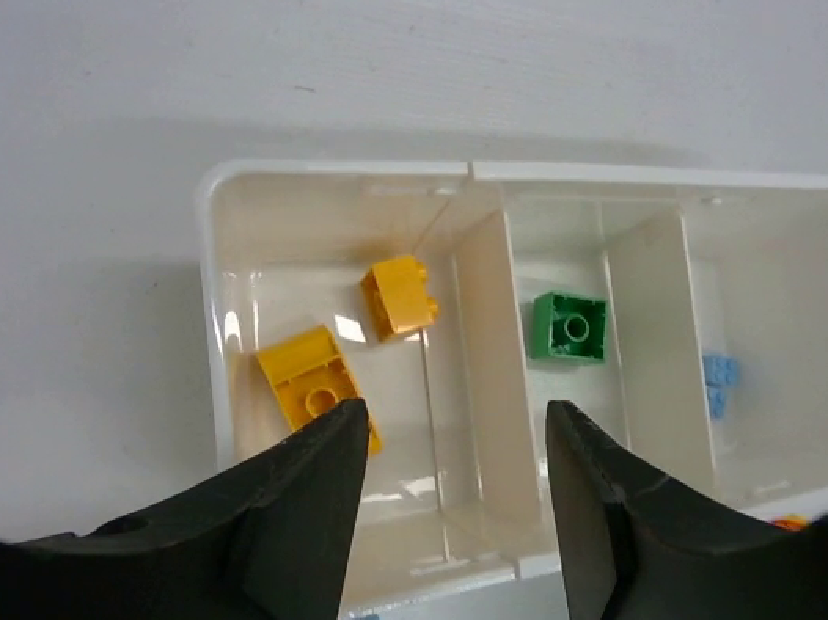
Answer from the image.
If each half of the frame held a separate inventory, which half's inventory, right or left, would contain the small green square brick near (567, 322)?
right
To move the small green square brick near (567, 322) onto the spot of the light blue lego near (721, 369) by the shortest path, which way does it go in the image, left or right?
right
